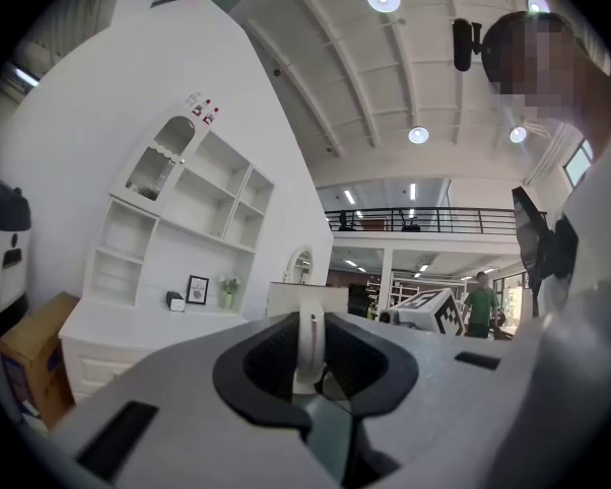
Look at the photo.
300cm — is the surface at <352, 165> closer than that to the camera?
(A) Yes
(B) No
B
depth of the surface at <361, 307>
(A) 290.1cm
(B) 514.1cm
A
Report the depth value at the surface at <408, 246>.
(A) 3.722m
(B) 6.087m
A
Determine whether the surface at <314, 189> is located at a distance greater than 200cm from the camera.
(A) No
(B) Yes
B
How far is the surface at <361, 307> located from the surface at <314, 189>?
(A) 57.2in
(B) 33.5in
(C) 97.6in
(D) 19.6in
C
